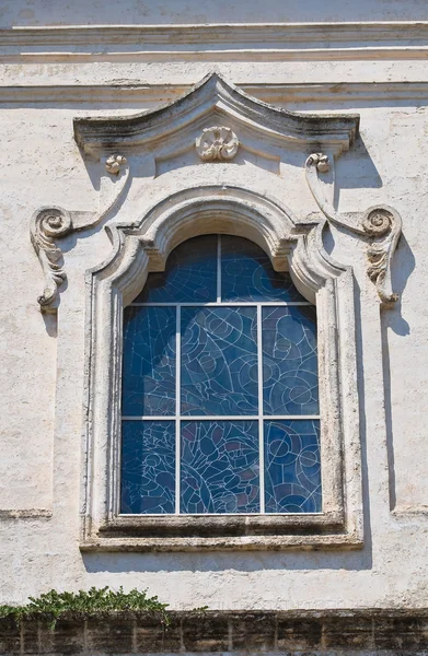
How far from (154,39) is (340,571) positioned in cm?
439

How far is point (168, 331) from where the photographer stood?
1555 centimetres

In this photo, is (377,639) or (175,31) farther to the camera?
(175,31)

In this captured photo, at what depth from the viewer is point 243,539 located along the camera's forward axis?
14438mm

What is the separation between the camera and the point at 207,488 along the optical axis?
15.0 meters

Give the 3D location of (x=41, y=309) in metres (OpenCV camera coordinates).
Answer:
(-1.22, -0.13, 15.39)

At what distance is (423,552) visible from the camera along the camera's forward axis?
14.5m

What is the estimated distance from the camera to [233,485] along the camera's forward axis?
15.0 meters

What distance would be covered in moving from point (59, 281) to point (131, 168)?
1043 millimetres

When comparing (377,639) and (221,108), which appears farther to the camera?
(221,108)

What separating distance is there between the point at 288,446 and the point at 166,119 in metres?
2.60

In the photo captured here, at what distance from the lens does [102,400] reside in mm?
14922

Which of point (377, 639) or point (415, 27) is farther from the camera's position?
point (415, 27)

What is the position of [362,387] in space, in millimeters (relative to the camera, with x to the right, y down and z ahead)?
(1023, 410, 15008)

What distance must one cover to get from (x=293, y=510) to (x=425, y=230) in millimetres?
2306

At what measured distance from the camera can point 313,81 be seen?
16141mm

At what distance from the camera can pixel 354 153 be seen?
15.9 meters

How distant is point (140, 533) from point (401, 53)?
4264 millimetres

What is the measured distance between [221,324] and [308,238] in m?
0.86

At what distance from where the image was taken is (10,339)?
50.2 ft

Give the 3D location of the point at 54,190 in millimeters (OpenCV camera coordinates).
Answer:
(-1158, -995, 15820)
